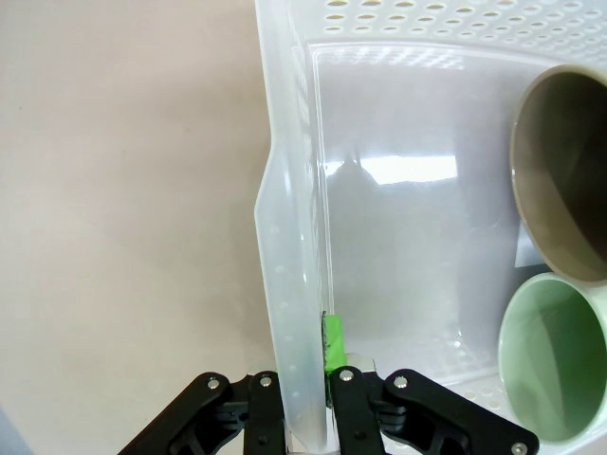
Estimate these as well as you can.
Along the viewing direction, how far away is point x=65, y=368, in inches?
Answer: 6.9
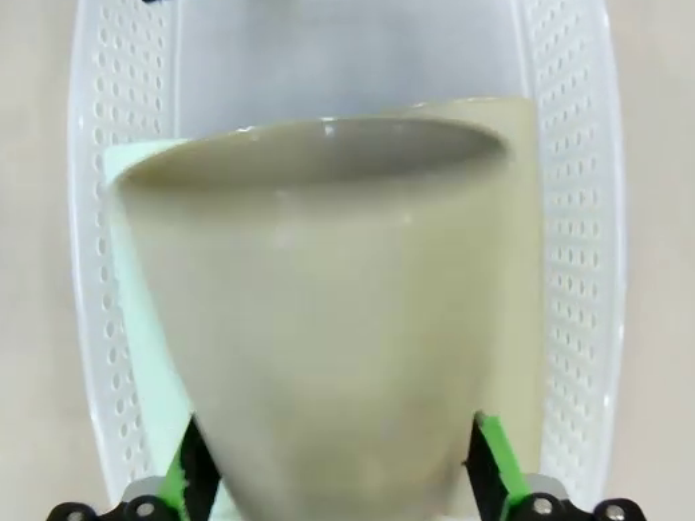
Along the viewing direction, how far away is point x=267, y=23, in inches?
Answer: 9.3
